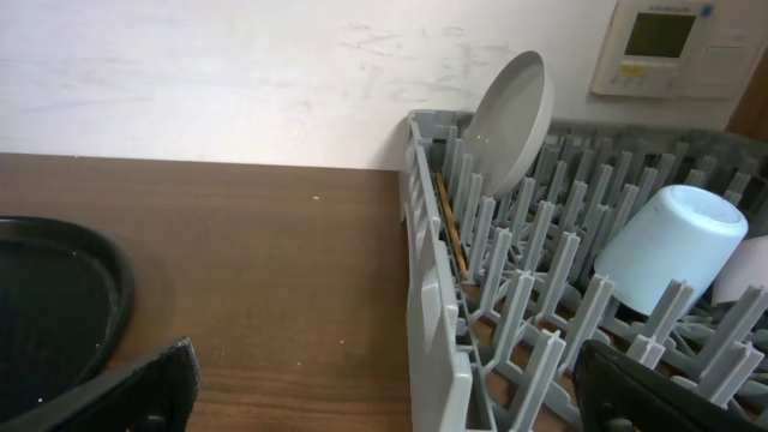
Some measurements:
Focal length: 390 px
### lateral offset of the shallow black tray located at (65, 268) from the gripper fingers?
Left 30.3 cm

### Project the fingertip-to-shallow black tray vector onto the approach axis: how long is it?
24.0 cm

